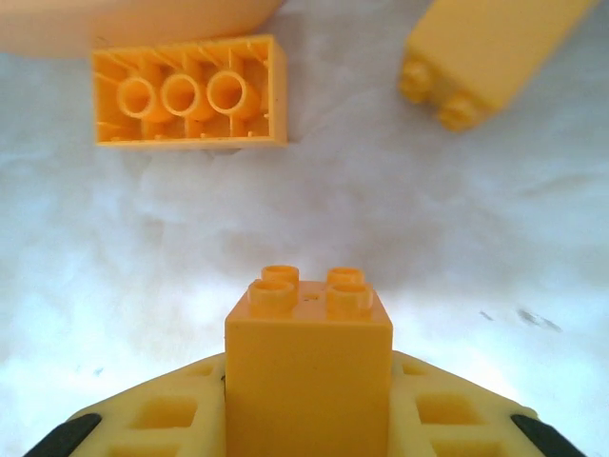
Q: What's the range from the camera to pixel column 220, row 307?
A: About 15.1 cm
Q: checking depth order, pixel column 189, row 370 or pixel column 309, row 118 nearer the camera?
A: Pixel column 189, row 370
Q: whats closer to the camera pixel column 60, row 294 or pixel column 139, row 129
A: Pixel column 139, row 129
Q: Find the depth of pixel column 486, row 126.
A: About 12.6 cm
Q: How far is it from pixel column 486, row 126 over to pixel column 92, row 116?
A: About 15.1 cm
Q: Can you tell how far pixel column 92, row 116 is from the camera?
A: About 15.2 cm
